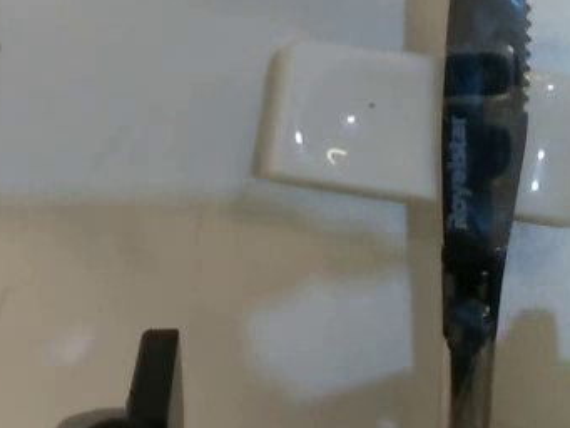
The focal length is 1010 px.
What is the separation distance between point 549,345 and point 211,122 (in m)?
0.09

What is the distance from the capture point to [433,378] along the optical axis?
0.24 m

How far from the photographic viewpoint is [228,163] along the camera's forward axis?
0.24 meters

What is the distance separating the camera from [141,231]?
0.24m

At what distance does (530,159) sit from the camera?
219mm

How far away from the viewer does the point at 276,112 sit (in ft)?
0.73

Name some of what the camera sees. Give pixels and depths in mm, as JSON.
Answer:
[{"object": "knife", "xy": [483, 30], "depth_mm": 218}]

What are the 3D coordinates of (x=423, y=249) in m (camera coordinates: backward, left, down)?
(-0.236, -0.032, 0.008)

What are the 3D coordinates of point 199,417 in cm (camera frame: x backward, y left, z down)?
(-24.0, 2.0, 4.8)

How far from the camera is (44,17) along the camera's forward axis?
0.24 metres

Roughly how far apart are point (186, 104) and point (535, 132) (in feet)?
0.26

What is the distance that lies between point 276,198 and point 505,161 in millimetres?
53

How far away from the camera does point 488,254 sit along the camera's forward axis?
0.22 metres

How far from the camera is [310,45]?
0.727ft
